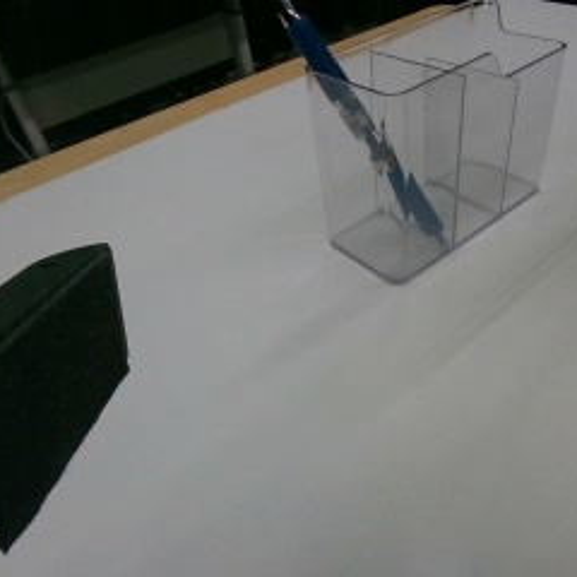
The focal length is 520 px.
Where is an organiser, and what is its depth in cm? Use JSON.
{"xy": [450, 82], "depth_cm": 22.1}
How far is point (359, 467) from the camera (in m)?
0.204
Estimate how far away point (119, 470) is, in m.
0.215
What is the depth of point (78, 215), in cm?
36.9
